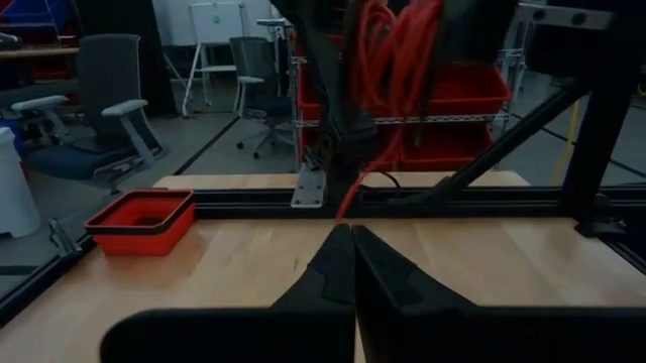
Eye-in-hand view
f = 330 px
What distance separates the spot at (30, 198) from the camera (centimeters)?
195.7 cm or so.
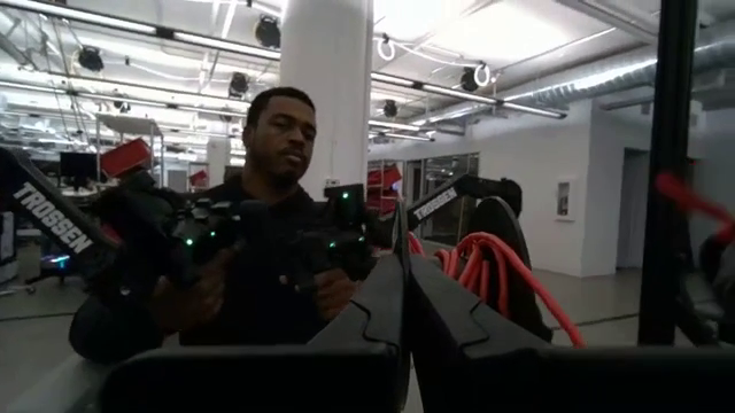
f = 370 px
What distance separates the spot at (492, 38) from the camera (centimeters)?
372.3 cm or so.
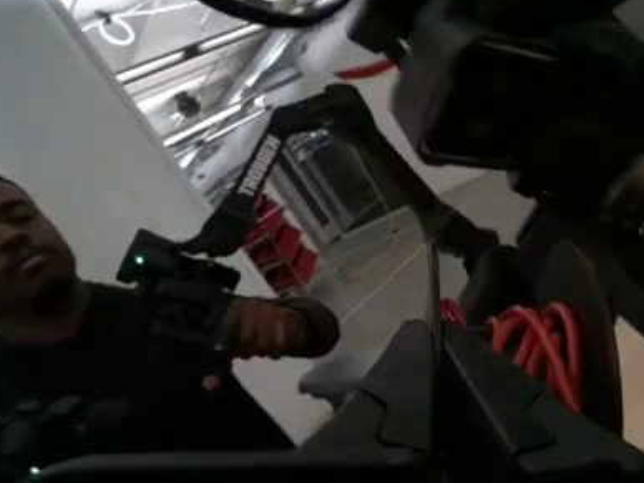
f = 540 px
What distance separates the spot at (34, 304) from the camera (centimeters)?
76.6 cm or so.
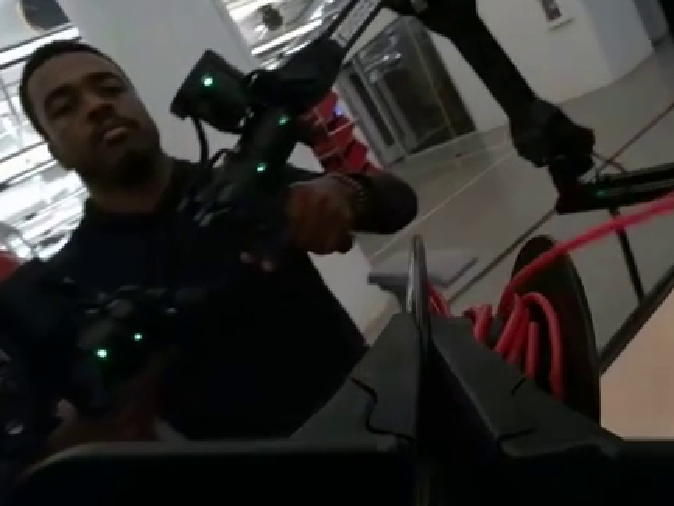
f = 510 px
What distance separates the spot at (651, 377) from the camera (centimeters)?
37.2 cm or so.
